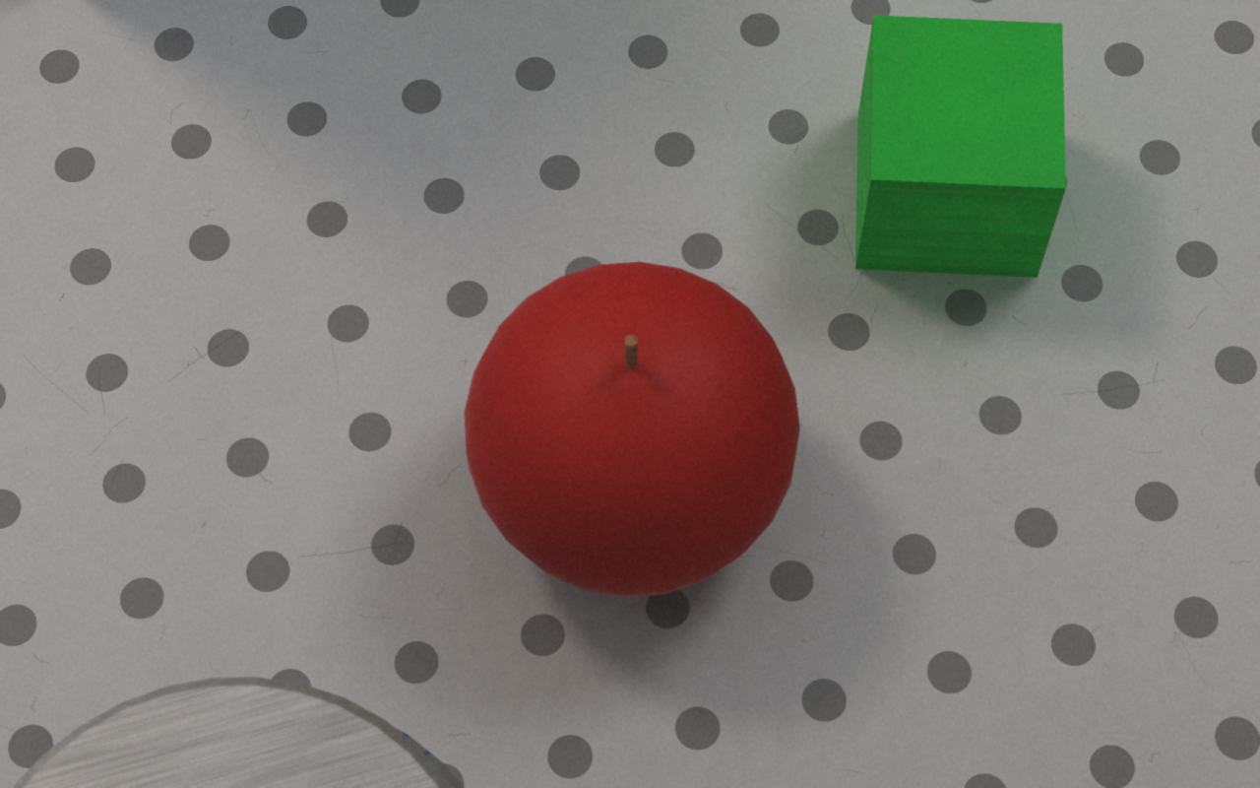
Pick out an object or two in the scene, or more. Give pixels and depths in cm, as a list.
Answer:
- block (960, 146): 53.3 cm

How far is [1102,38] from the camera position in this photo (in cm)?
59.4

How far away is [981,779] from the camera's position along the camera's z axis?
51.8cm

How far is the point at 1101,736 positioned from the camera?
1.712 ft

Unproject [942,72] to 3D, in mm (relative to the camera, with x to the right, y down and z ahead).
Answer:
(68, -70, 541)

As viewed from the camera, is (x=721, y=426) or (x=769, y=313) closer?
(x=721, y=426)

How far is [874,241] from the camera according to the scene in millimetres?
555

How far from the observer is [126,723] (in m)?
0.380

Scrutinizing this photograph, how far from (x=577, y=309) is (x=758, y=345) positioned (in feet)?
0.123

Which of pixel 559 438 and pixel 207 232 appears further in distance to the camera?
pixel 207 232

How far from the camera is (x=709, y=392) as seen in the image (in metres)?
0.487

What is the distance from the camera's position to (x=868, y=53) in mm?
557

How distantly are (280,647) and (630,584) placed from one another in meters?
0.082

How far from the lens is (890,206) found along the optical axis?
540 mm

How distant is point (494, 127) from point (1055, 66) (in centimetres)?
13.3

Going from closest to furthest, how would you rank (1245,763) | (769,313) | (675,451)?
(675,451), (1245,763), (769,313)

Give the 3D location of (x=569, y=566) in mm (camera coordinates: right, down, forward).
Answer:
(-12, 35, 499)

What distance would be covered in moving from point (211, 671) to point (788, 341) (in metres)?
0.148
